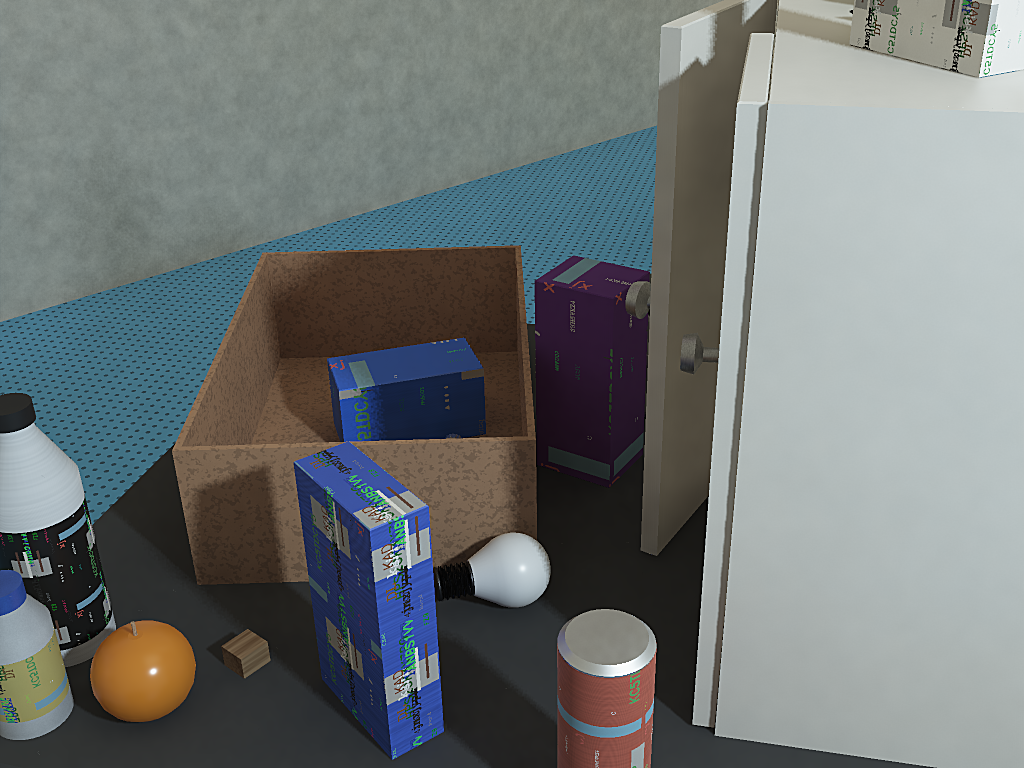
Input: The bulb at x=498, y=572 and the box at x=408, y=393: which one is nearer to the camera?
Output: The bulb.
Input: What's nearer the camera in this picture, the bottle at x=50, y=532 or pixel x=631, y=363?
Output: The bottle at x=50, y=532.
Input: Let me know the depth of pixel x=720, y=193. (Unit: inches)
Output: 32.2 in.
